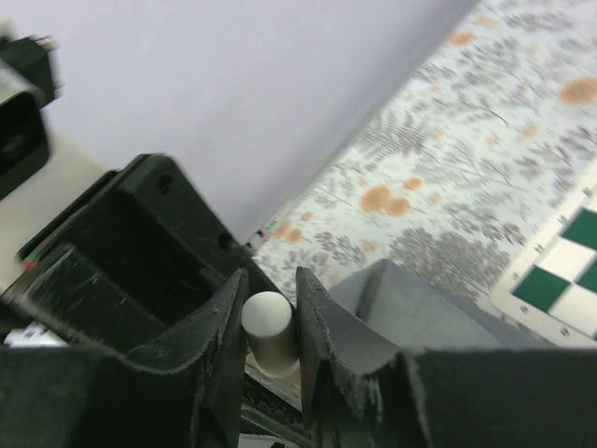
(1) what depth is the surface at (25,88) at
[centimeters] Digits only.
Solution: 10.8
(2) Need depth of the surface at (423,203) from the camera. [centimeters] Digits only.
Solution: 53.0
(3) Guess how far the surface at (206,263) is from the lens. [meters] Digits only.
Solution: 0.151
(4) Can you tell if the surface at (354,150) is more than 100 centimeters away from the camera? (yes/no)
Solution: No.
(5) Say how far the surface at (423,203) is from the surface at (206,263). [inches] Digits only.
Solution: 16.9
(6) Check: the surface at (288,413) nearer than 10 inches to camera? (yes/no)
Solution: Yes.
